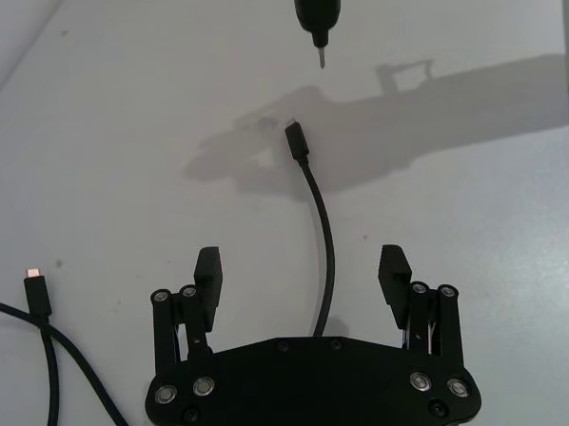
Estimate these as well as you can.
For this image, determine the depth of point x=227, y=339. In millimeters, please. Depth: 220 millimeters.
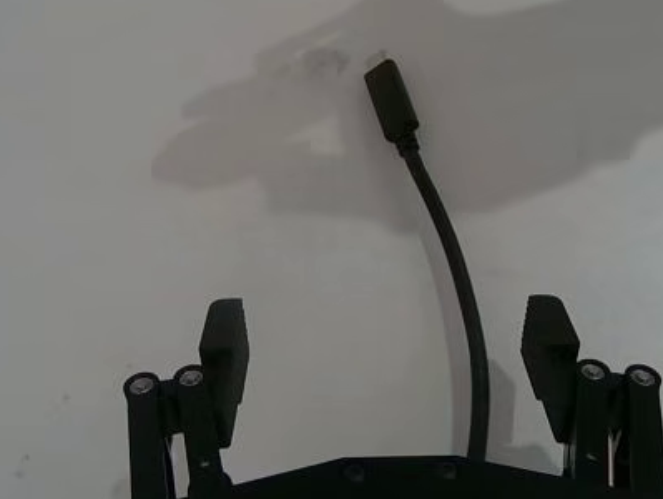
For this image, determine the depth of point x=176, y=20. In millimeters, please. Depth: 262 millimeters.
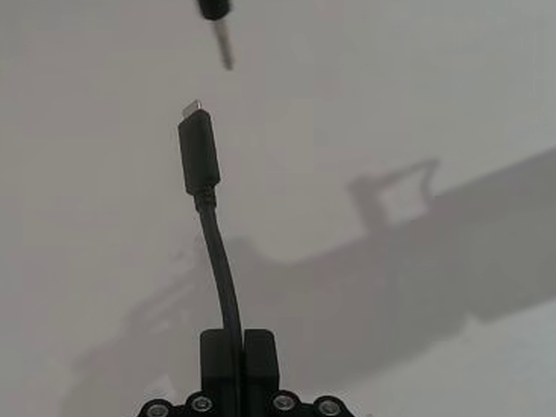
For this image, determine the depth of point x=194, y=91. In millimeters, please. Depth: 376 millimeters.
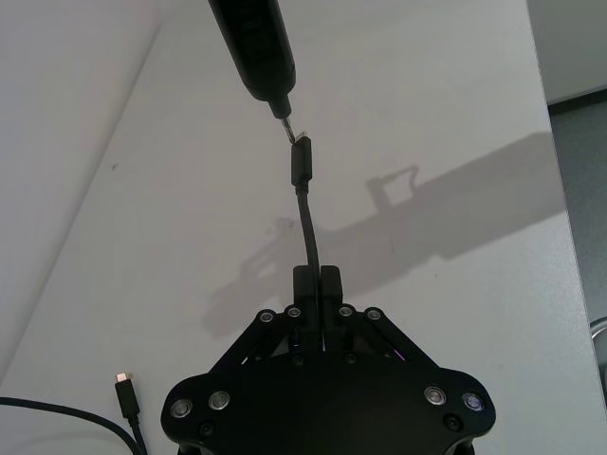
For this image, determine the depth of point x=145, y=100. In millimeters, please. Depth: 519 millimeters.
